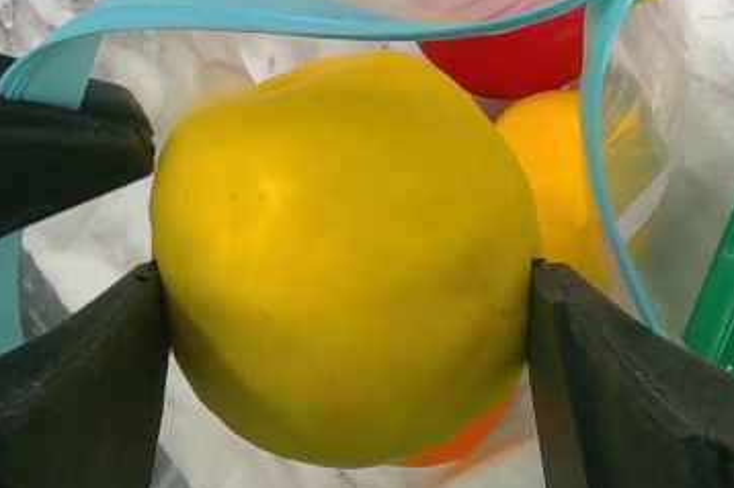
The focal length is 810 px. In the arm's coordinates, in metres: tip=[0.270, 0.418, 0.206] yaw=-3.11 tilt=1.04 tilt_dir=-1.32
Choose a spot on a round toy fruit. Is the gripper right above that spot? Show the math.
Round toy fruit: pixel (345, 232)
Where the gripper would land: (364, 283)
Gap right in the image: about 0.008 m, after correcting for the viewing angle (in raw pixels, the point is left of the landing spot)
Gap up in the image: about 0.007 m
Image right, in the arm's axes = (cos(yaw), sin(yaw)) = (cos(-3.11), sin(-3.11)) = (-1.000, -0.032)
Image up, in the arm's axes = (-sin(yaw), cos(yaw)) = (0.032, -1.000)
Move = gap right * image right + gap up * image up = 0.008 * (-1.000, -0.032) + 0.007 * (0.032, -1.000) = (-0.008, -0.007) m
Target = tip + move = (0.270, 0.418) + (-0.008, -0.007) = (0.262, 0.411) m
Length of the move = sqrt((-0.008)^2 + (-0.007)^2) = 0.011 m
Lined up (within 0.02 m)? 0.011 < 0.02, so yes
